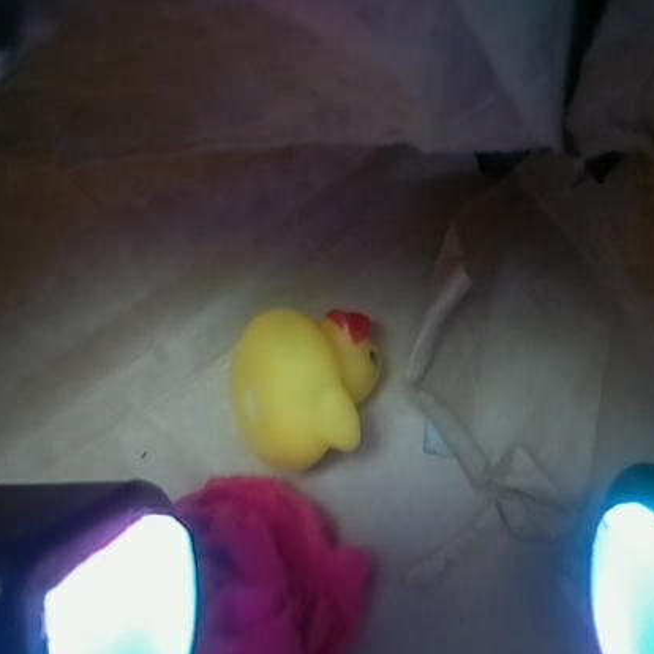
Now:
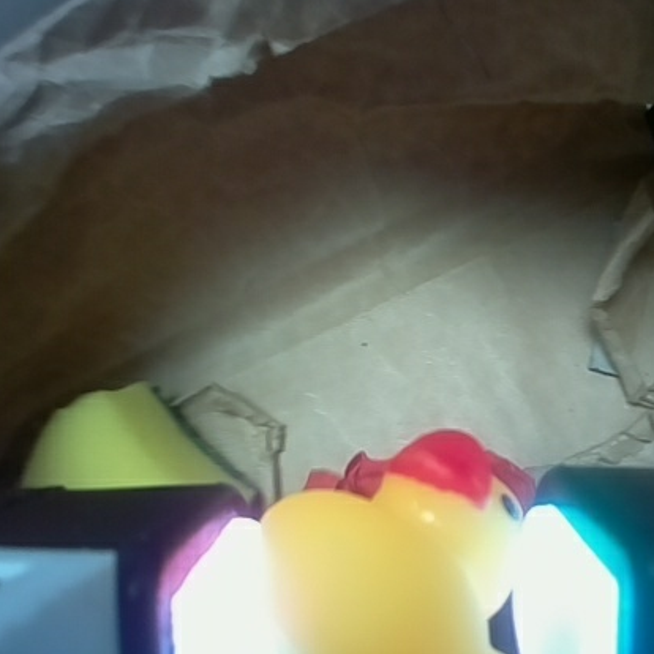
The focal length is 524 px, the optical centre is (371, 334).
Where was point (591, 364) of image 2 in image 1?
[427, 444]
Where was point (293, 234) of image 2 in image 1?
[18, 323]
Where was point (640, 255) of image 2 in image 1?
[470, 301]
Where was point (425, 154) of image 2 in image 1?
[188, 194]
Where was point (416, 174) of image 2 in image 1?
[180, 222]
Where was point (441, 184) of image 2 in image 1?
[217, 230]
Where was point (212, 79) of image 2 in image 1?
out of view
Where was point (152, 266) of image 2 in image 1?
out of view
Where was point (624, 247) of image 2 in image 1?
[451, 292]
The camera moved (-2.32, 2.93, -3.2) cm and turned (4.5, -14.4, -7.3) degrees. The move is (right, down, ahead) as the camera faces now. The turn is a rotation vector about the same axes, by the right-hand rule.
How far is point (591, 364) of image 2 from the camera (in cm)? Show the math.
Match in image 1: (427, 444)
Lens distortion: small
Without the rotation = (427, 444) rotated by (-4.5, 14.4, 7.3) degrees = (550, 511)
Parallax in y = 511 - 364 = 147 px
Pixels from centre = 511 - 334 = 177 px
Depth = (focal length * move down - pixels from centre * move ahead) / parallax = (524 * 2.93 - 177 * (-3.2)) / 147 = (1535.32 - (-566.4)) / 147 = 2101.72 / 147 = 14.3 cm
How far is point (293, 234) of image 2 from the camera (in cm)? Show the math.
Match in image 1: (18, 323)
Lens distortion: too large to triangulate
Depth by eye ≈ 15.8 cm
